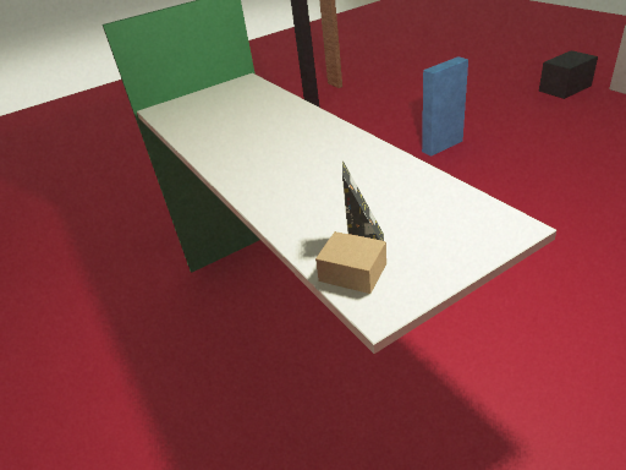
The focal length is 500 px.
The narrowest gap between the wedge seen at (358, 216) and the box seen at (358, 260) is 2 cm.
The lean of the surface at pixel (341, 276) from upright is 0 deg.
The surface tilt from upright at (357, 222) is 0 deg.
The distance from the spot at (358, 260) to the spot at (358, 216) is 11 cm.
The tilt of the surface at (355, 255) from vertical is 90 deg.
